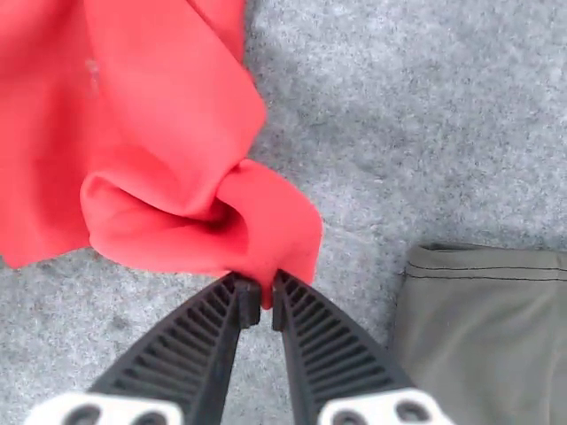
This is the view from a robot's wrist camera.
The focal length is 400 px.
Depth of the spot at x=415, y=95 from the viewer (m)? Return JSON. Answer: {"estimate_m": 0.241}
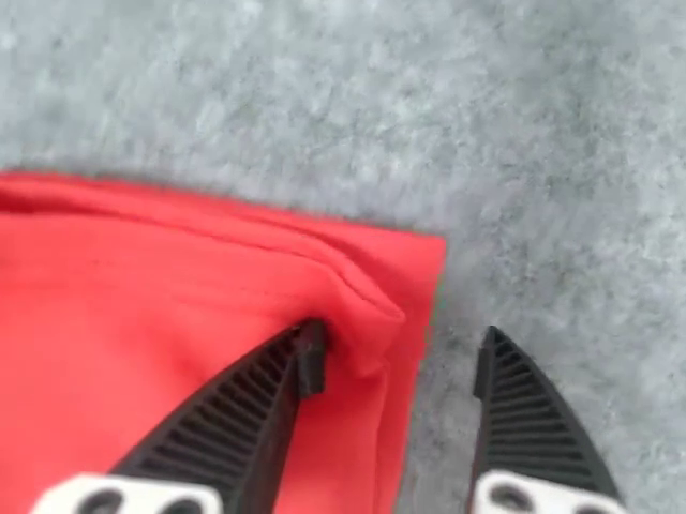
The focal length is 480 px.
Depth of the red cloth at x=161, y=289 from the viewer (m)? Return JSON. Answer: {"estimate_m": 0.110}
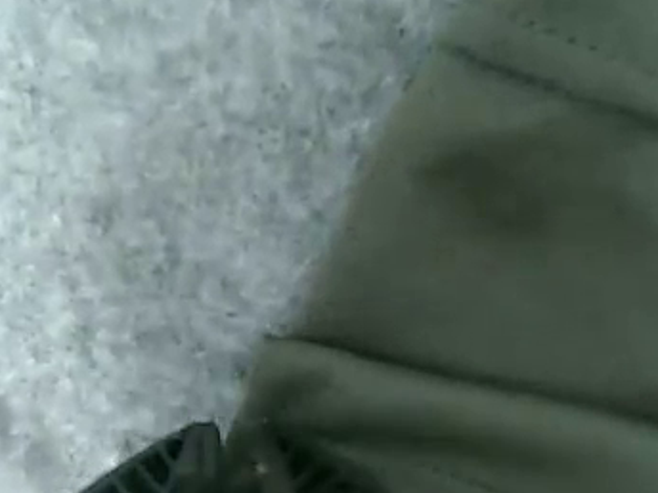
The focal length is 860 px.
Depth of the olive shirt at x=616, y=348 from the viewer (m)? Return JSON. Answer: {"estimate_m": 0.125}
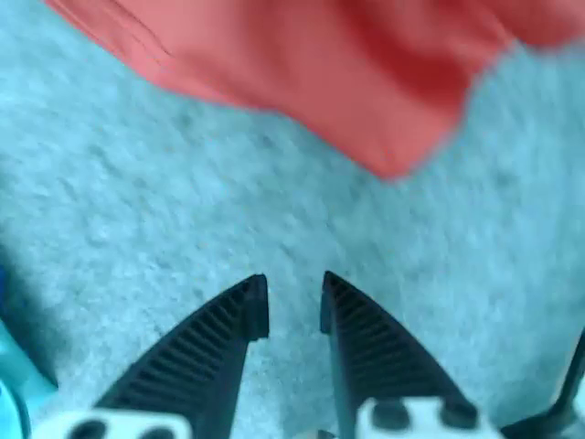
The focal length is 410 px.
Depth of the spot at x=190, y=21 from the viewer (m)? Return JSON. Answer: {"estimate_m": 0.180}
